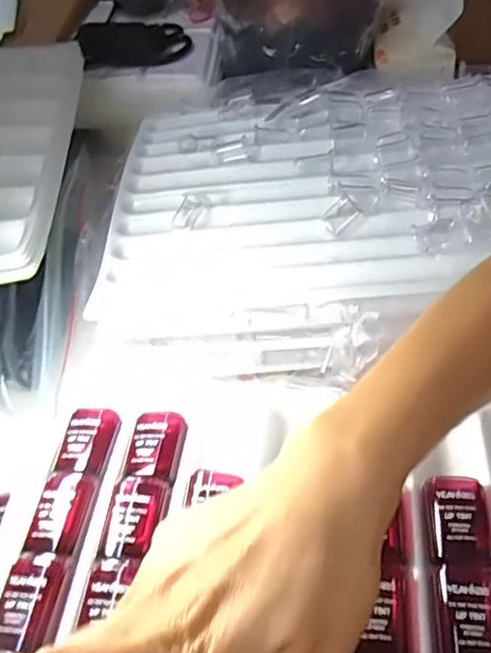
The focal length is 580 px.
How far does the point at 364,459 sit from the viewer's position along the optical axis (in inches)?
8.40

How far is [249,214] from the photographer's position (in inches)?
19.53

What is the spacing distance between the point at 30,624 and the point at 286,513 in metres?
0.16

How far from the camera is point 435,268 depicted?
1.393ft

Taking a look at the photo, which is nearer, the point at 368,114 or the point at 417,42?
the point at 368,114

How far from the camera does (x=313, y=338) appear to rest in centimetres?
45.9

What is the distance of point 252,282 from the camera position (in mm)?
447

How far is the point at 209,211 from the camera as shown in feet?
1.64

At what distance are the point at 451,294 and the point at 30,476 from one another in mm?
319

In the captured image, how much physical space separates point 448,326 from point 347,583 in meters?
0.12

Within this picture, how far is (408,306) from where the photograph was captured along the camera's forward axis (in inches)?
16.24

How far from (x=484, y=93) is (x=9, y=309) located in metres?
0.47

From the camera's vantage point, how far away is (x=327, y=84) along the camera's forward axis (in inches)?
23.93

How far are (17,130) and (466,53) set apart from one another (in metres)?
1.31

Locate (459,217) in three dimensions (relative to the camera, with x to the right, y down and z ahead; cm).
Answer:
(16.9, -8.7, 44.4)

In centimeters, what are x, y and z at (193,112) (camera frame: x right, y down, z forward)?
(-5.5, -23.0, 61.1)

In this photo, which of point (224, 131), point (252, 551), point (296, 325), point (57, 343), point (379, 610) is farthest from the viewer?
point (224, 131)

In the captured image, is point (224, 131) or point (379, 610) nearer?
point (379, 610)

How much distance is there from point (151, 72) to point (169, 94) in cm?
3.5

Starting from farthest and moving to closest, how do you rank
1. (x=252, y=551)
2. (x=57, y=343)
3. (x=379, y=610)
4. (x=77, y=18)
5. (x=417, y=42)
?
1. (x=77, y=18)
2. (x=417, y=42)
3. (x=57, y=343)
4. (x=379, y=610)
5. (x=252, y=551)

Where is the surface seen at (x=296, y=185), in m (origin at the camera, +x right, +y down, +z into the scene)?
(0.045, -0.125, 0.504)

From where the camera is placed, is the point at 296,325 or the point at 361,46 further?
the point at 361,46

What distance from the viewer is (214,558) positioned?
0.21 m
